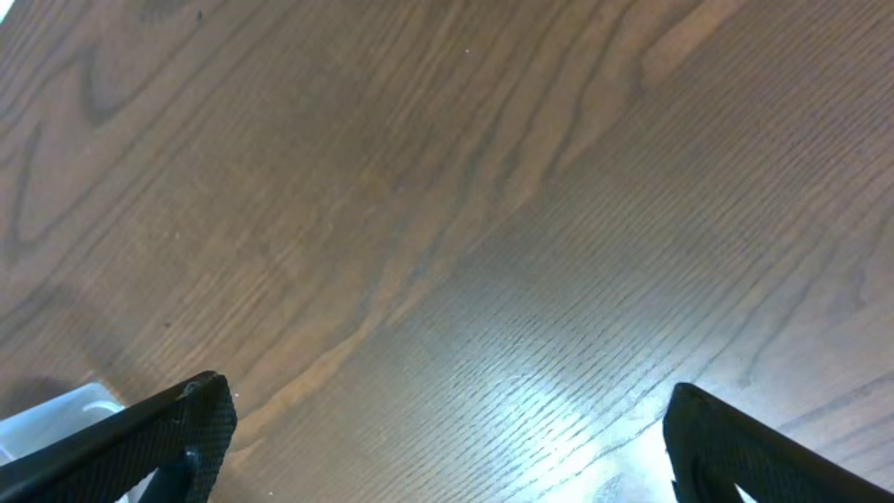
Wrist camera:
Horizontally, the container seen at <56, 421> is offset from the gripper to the left.
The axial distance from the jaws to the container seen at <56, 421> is 7.4 inches.
